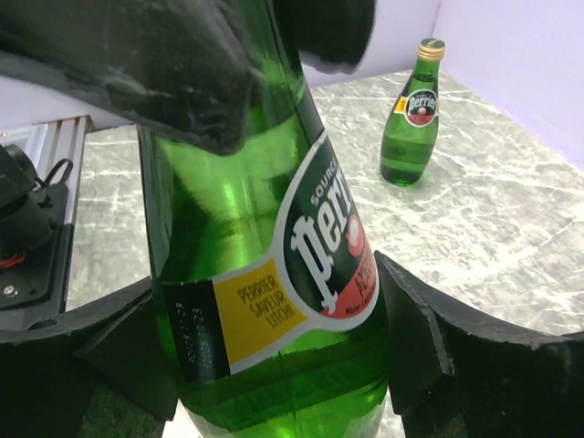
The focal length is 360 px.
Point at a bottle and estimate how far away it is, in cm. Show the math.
Position in the image: (411, 132)
Edge pixels: (395, 183), (439, 40)
Size in the image = √((439 - 395)² + (183 - 40)²) = 150 px
Actual size ≈ 18.6 cm
Depth = focal length × actual size / size in the image = 360 × 18.6 / 150 = 44.6 cm
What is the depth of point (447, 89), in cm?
68.8
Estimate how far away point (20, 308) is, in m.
0.386
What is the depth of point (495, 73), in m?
0.635
